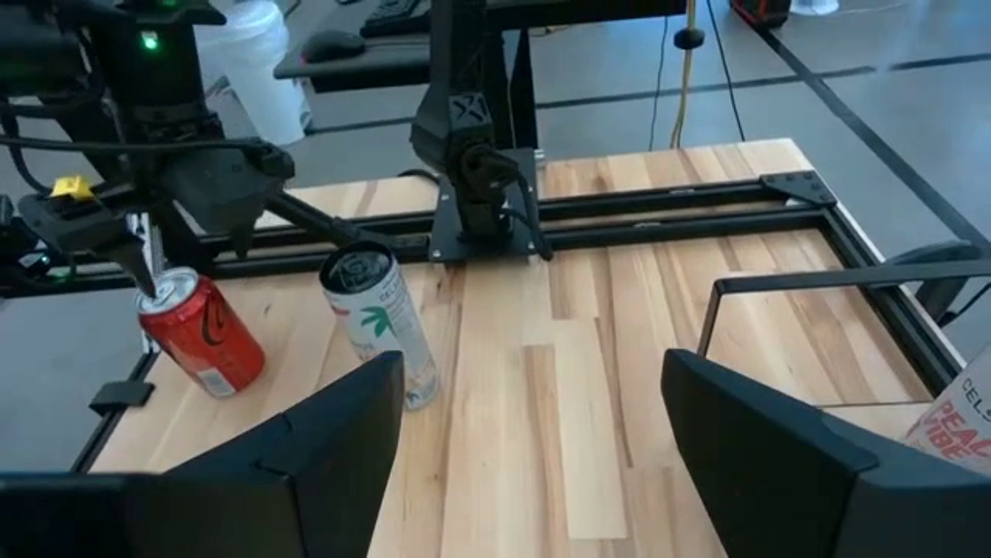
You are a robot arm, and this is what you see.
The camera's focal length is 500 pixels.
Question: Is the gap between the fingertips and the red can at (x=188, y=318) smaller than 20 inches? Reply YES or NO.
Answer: YES

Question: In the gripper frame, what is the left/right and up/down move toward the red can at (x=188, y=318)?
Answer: left: 10.6 inches and down: 4.8 inches

